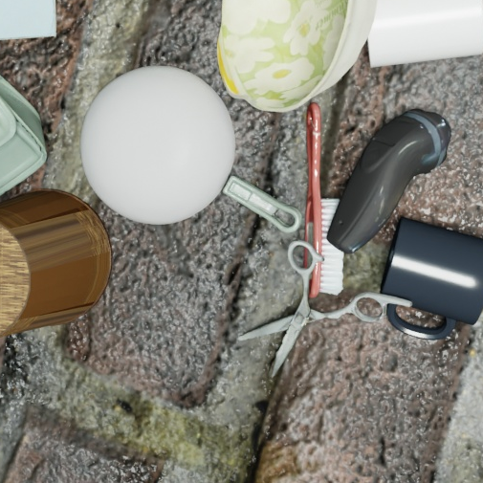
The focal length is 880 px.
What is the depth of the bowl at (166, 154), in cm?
80.7
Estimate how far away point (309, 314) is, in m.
0.743
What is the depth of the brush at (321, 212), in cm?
77.4
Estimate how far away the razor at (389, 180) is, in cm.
74.4
